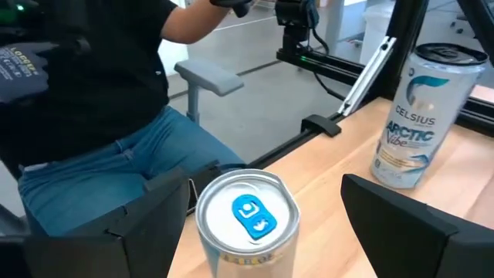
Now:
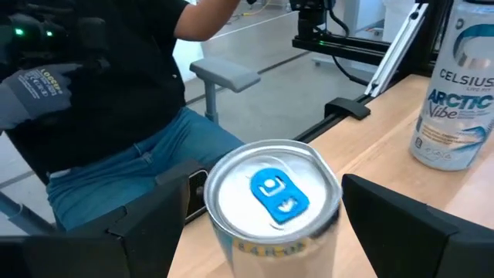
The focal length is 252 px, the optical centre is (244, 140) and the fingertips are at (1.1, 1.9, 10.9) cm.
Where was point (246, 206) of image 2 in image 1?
[229, 225]
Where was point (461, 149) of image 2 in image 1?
[410, 172]
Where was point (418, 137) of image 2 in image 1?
[377, 159]
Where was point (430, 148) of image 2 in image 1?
[385, 169]
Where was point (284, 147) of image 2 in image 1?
[259, 176]
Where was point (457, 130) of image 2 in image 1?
[406, 157]
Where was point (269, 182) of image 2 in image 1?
[246, 206]
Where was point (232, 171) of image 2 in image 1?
[217, 193]
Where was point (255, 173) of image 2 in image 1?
[235, 198]
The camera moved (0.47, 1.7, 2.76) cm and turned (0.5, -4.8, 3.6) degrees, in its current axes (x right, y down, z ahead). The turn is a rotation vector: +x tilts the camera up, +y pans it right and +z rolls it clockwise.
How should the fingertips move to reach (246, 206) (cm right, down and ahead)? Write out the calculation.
Match in image 1: (229, 225)
Lens distortion: small
With the camera's turn undone = (229, 225) rotated by (-0.5, 4.8, -3.6) degrees = (256, 228)
Disparity in y = 228 - 206 = 22 px
Pixels from centre = 228 - 140 = 88 px
Depth = (focal length · move down - pixels from centre · move ahead) / disparity = (252 · 1.7 - 88 · 2.76) / 22 = (428.4 - 242.88) / 22 = 185.52 / 22 = 8.4 cm
Right of the camera = (x - centre x) · depth / focal length = (246 - 244) · 8.4 / 252 = 0.1 cm
Down from the camera = (y - centre y) · depth / focal length = (206 - 140) · 8.4 / 252 = 2.2 cm
Offset = (right, down, depth) - fingertips = (0.1, 2.2, 8.4) - (1.1, 1.9, 10.9) = (-1.0, 0.3, -2.5) cm
Would closing now pinch that exact spot? yes
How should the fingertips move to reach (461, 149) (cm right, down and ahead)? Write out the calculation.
Match in image 1: (410, 172)
Lens distortion: small, but the shift is too small to rely on once the turn is undone
Depth by eye ≈ 23.4 cm
Right of the camera ≈ 20.4 cm
Down from the camera ≈ 0.8 cm
Offset = (right, down, depth) - fingertips = (20.4, 0.8, 23.4) - (1.1, 1.9, 10.9) = (19.3, -1.1, 12.5) cm
Would closing now pinch that exact spot? no
